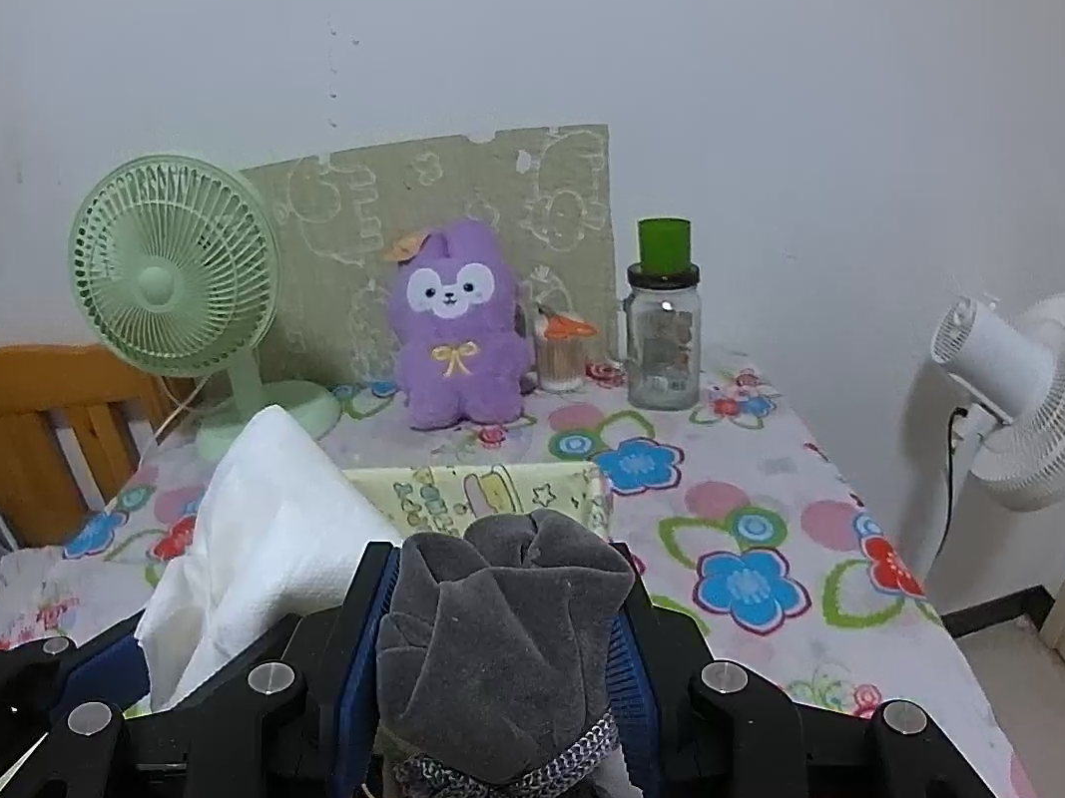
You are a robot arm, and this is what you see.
Prompt: Reading the photo left to right like a line of English text, do you come to the green fan after or before the photo's centre?
Response: Before

Prompt: If we want the green lid and the purple plush toy less likely to touch, which way should the green lid be nudged sideways in the picture, right or left?
Response: Right

Prompt: If each half of the frame held a separate inventory, which half's inventory, left or right, would contain the green fan?
Response: Left

Prompt: In the camera's view, which way would the green lid need to slide to line up with the purple plush toy: right or left?
Response: Left

